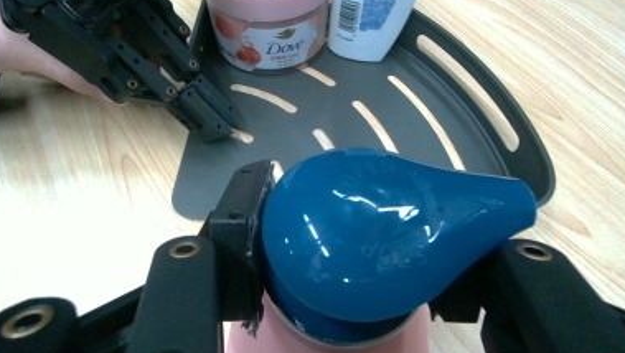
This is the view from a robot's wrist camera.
1. Are the camera and the spot at (353, 266) separated by more than 0.2 meters?
No.
2. What's the depth of the jar at (271, 18) in this frame in meters?
0.234
3. What's the camera's distance to the pink bottle at (381, 241) in meters?
0.066
4. I'd like the distance from the camera to the spot at (442, 277). Measure in meters.
0.068
5. Given the white bottle at (370, 5) and the spot at (104, 43), return the one closer to the camera.
spot at (104, 43)
6. Is the separation between the spot at (14, 317) and the camera under 0.04 meters?
No.
7. Q: distance between the pink bottle at (381, 241) and the spot at (14, 317) in meters?
0.062
